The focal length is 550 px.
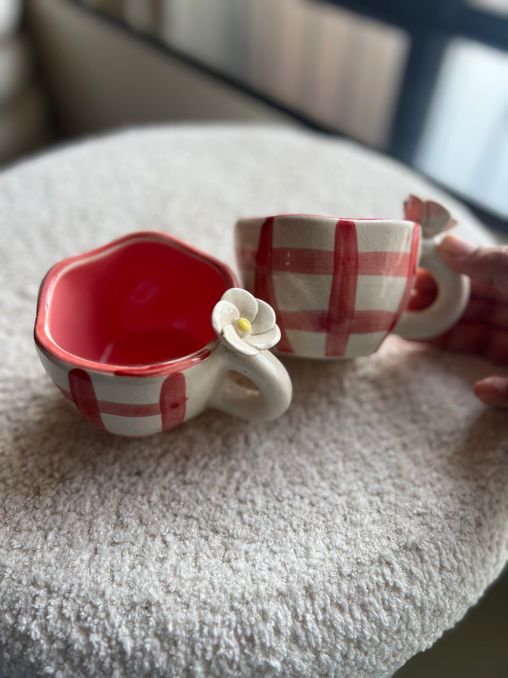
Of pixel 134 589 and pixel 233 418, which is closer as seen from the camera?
pixel 134 589

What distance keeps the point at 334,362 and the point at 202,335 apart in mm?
114

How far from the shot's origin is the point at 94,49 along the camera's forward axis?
45.2 inches

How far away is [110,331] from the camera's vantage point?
16.9 inches

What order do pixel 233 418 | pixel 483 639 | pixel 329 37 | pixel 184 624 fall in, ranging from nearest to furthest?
pixel 184 624 → pixel 233 418 → pixel 483 639 → pixel 329 37

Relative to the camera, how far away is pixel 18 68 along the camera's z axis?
1.11m

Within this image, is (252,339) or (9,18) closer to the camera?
(252,339)

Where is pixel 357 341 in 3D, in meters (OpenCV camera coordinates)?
(0.07, 0.00, 0.38)

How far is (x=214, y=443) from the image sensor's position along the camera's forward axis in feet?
1.28

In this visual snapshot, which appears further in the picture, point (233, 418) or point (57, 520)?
point (233, 418)

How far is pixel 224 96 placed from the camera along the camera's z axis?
3.43 ft

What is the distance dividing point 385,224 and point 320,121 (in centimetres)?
73

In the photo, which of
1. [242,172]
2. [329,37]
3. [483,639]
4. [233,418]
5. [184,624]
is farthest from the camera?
[329,37]

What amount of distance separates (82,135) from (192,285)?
1.08 meters

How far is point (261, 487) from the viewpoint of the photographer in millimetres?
367

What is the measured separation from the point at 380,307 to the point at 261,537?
17 cm

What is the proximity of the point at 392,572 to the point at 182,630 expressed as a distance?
0.42 feet

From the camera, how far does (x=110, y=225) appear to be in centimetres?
54

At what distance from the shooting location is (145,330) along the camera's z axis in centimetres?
44

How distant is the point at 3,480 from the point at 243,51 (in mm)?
1018

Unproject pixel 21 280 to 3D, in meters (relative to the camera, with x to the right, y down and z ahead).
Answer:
(-0.21, -0.05, 0.48)

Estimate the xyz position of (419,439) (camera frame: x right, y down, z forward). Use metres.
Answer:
(0.12, 0.07, 0.40)

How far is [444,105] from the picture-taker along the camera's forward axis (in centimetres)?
87
